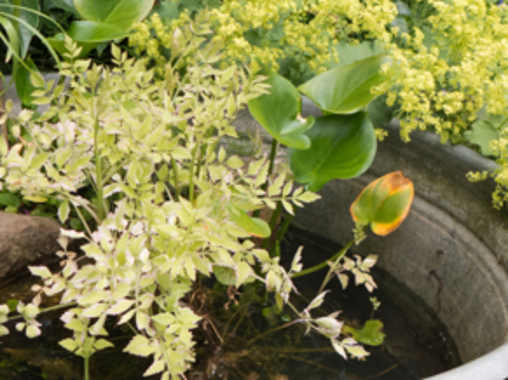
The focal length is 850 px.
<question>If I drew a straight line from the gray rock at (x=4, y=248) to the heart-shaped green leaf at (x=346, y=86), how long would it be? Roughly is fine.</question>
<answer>42cm</answer>
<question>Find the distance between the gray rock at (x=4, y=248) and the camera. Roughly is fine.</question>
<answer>98cm</answer>
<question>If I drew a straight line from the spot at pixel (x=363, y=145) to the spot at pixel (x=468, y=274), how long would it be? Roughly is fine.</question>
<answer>21cm</answer>
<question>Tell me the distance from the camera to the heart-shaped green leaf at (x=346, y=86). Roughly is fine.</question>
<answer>86cm</answer>
